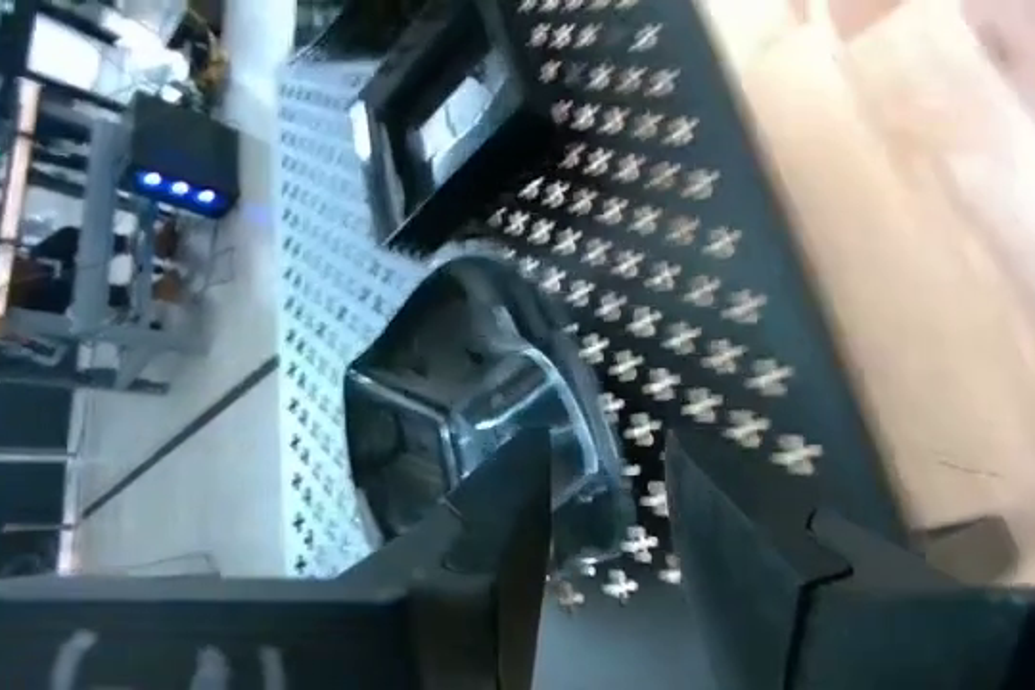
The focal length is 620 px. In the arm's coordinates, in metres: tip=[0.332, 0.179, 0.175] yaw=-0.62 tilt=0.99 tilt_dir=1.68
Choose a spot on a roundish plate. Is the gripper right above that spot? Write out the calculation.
Roundish plate: at (455, 414)
Where the gripper would land: (927, 508)
Error right in the image ≈ -0.043 m
Error up in the image ≈ 0.014 m
Image right, in the arm's axes = (cos(yaw), sin(yaw)) = (cos(-0.62), sin(-0.62)) = (0.814, -0.581)
Image up, in the arm's axes = (-sin(yaw), cos(yaw)) = (0.581, 0.814)
Move = error right × image right + error up × image up = -0.043 × (0.814, -0.581) + 0.014 × (0.581, 0.814) = (-0.027, 0.036) m
Target = tip + move = (0.332, 0.179) + (-0.027, 0.036) = (0.305, 0.215) m
Distance to move = √((-0.027)² + 0.036²) = 0.045 m
Lined up (within 0.02 m)? 0.045 ≥ 0.02, so no
